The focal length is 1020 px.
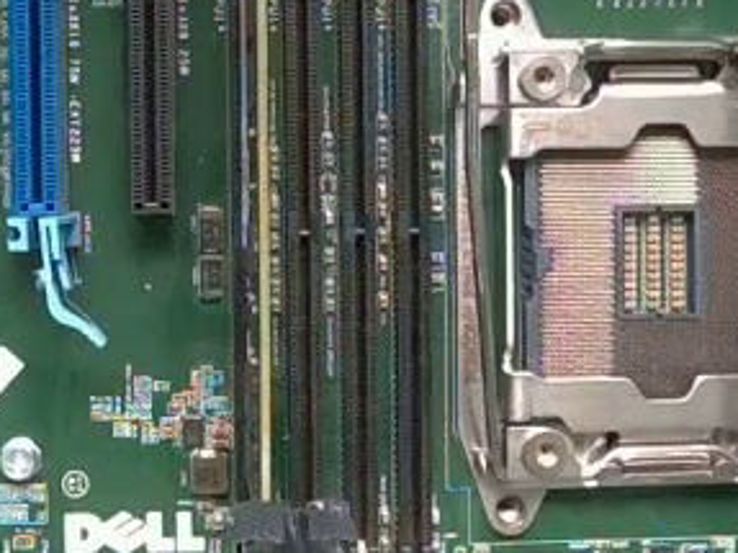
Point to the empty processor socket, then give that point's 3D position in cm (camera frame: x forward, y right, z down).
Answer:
(657,253), at (20.1, 5.4, -0.5)

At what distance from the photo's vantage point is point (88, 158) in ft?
0.603

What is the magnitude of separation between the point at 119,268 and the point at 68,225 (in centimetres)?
1.4

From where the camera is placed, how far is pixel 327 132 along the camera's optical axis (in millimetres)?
189

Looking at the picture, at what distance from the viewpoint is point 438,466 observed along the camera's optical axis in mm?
198

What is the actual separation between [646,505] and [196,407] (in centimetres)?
8.9

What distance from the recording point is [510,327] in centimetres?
19.7

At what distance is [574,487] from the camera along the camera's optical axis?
199 millimetres

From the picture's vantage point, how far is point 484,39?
0.633 feet

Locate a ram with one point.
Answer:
(261, 137)

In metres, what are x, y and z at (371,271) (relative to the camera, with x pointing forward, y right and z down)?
(0.192, 0.000, -0.001)

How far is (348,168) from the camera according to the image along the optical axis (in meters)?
0.190

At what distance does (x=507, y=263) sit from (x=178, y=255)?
0.203 ft

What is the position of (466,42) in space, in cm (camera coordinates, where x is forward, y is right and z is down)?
(19.2, 1.8, -4.4)

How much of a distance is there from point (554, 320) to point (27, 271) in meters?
0.099

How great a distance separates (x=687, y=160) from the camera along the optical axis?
19.9 cm
